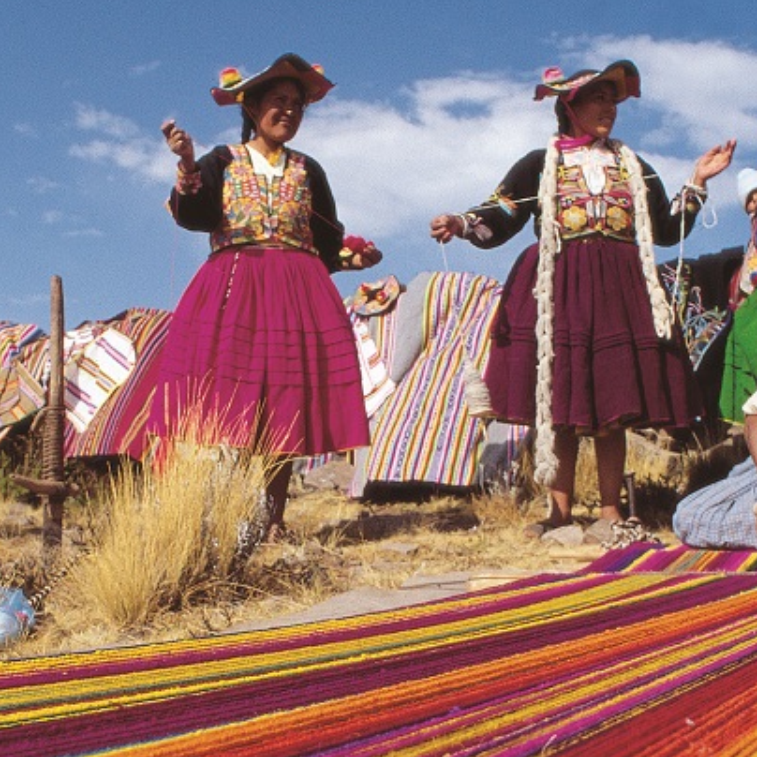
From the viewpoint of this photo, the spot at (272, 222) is 14.4 ft away.
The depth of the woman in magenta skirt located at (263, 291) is 14.2 ft.
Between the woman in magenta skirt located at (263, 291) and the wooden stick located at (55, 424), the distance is 2.8 ft.
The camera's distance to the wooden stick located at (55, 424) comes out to 13.8 ft.
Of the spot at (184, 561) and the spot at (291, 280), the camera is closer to the spot at (184, 561).
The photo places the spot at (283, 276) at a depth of 14.3 ft.
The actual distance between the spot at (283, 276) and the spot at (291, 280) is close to 0.1 ft.
